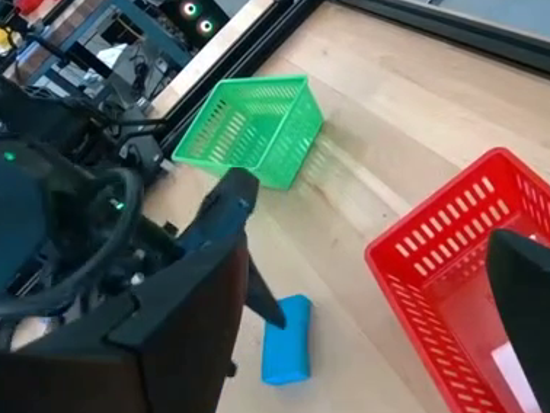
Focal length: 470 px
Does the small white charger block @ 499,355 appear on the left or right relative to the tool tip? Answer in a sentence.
Compared with the jaws, the small white charger block @ 499,355 is off to the right.

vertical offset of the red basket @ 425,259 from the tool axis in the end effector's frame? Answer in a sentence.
The gripper-frame vertical offset from the gripper line to the red basket comes out to 11 cm down.

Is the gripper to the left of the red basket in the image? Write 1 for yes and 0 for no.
1

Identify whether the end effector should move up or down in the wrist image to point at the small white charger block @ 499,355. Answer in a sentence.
For pointing at the small white charger block @ 499,355, the required shift in the wrist image is down.

